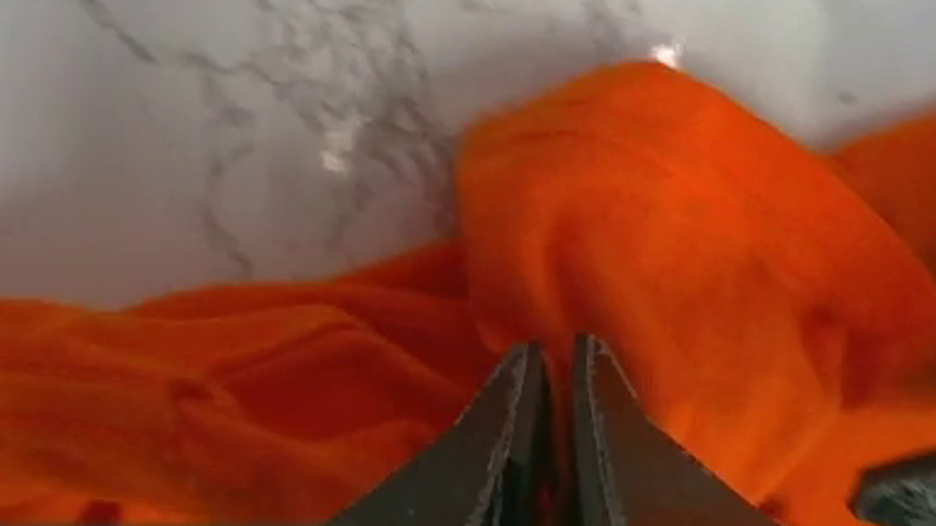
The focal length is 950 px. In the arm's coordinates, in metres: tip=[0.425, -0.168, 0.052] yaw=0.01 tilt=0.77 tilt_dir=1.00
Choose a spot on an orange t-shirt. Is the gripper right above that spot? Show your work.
Orange t-shirt: pixel (672, 214)
Where the gripper would land: (533, 345)
Error right in the picture ≈ 0.035 m
Error up in the picture ≈ 0.016 m
Picture right, in the arm's axes = (cos(yaw), sin(yaw)) = (cos(0.01), sin(0.01)) = (1.000, 0.010)
Picture up, in the arm's axes = (-sin(yaw), cos(yaw)) = (-0.010, 1.000)
Move = error right * picture right + error up * picture up = 0.035 * (1.000, 0.010) + 0.016 * (-0.010, 1.000) = (0.035, 0.016) m
Target = tip + move = (0.425, -0.168) + (0.035, 0.016) = (0.460, -0.152) m
Length of the move = sqrt(0.035^2 + 0.016^2) = 0.038 m
Lined up (within 0.02 m)? 0.038 >= 0.02, so no
